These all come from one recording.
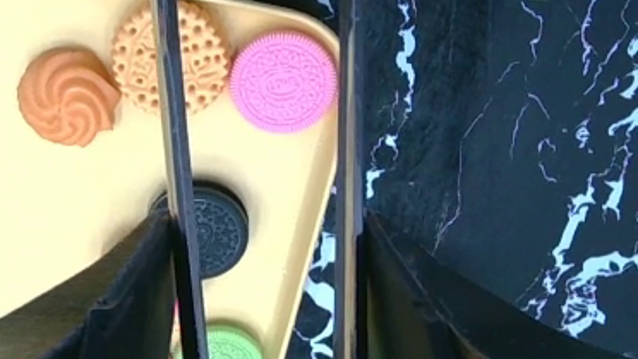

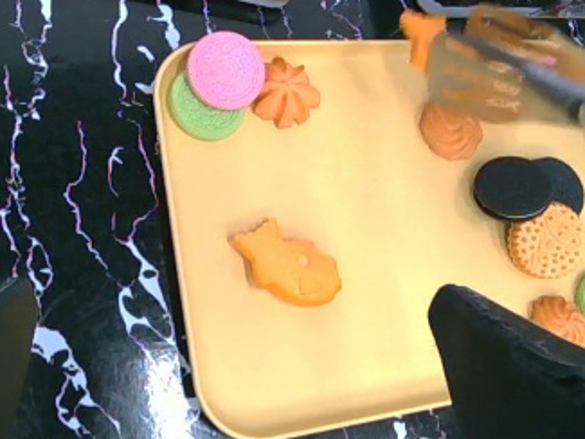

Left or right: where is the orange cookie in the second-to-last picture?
Left

